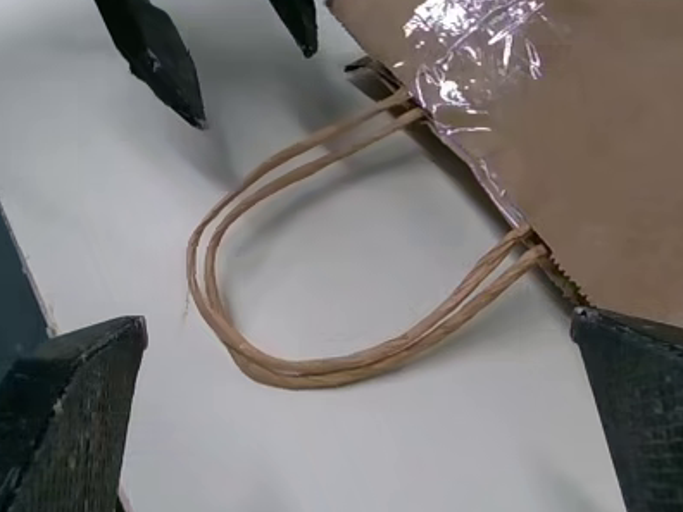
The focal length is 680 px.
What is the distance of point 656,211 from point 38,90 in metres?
0.254

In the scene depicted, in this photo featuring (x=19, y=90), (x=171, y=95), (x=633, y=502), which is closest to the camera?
(x=633, y=502)

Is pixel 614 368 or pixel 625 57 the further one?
pixel 625 57

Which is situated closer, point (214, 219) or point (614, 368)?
point (614, 368)

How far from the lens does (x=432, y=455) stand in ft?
0.574

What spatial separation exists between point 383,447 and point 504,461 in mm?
30

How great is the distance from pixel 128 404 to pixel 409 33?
0.184 m

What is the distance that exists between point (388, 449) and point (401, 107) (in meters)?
0.127

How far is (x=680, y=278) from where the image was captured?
0.537 feet

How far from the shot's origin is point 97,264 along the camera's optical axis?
9.02 inches

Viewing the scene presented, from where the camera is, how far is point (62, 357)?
0.252ft

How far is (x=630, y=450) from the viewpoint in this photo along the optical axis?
0.288ft

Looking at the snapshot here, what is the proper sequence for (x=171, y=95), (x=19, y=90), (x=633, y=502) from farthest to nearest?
(x=19, y=90) > (x=171, y=95) > (x=633, y=502)

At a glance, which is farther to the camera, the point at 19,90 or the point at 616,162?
the point at 19,90

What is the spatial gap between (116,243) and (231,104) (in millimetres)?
75

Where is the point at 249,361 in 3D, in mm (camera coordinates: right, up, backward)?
(-27, -31, -197)

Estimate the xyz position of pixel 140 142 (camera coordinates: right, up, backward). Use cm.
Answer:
(-7.9, 4.5, -26.4)

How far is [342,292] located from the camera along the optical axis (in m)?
0.209

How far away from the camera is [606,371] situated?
0.311 feet

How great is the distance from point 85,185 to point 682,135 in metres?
0.199

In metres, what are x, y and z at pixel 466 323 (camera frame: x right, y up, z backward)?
(0.035, -0.019, -0.197)

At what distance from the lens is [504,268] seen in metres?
0.205

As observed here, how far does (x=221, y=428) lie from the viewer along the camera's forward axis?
7.30 inches
